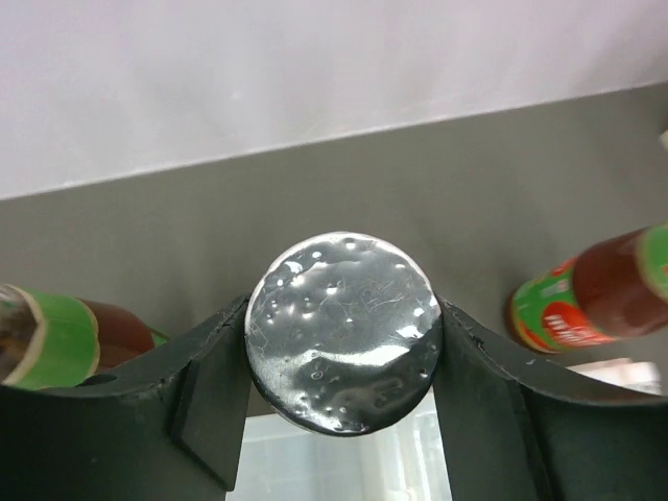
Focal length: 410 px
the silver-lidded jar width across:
54 mm.
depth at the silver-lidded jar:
111 mm.
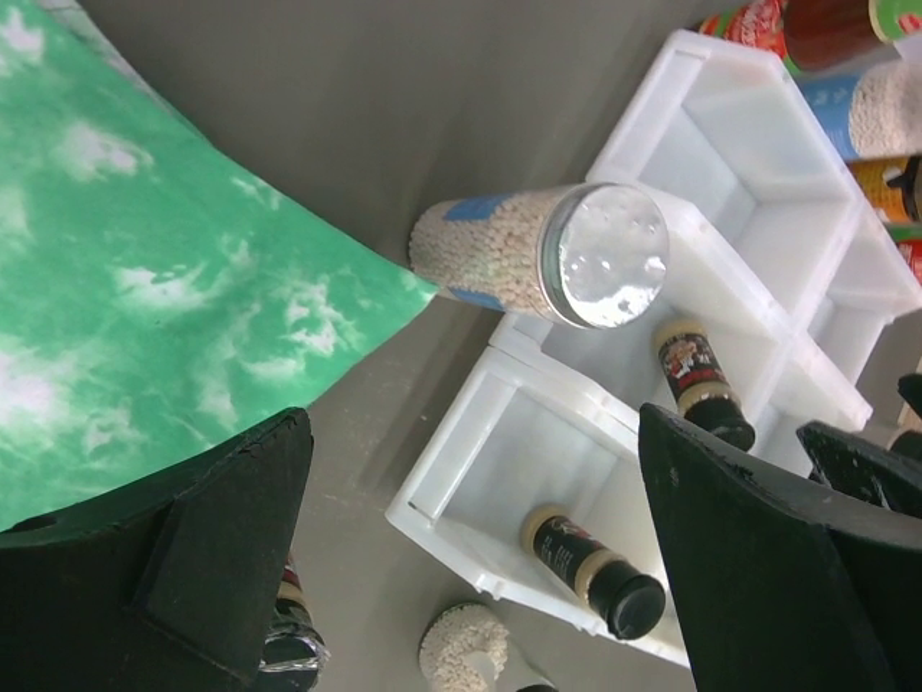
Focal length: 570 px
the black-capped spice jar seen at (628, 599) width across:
34 mm.
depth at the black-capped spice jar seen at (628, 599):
320 mm.
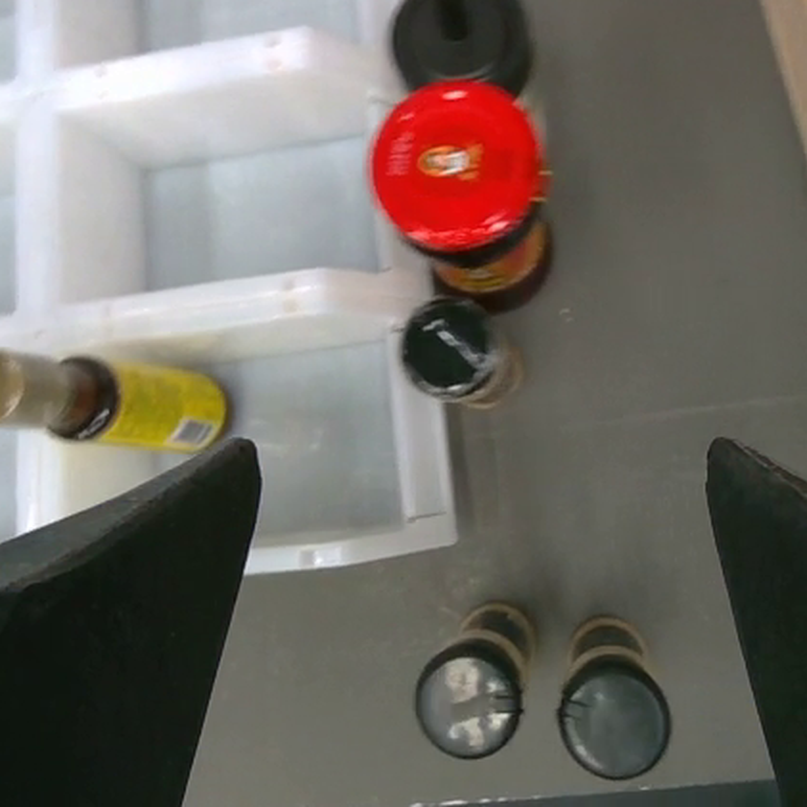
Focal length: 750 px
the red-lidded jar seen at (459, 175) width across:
60 mm.
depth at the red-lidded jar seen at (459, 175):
279 mm.
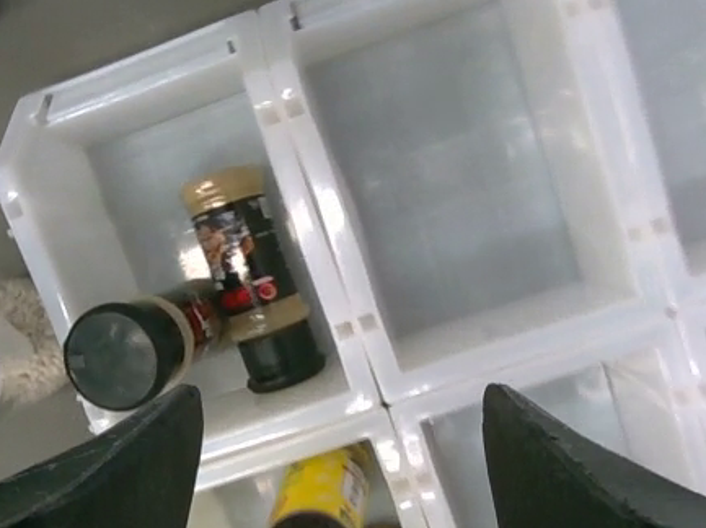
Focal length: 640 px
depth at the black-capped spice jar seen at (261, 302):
295 mm.
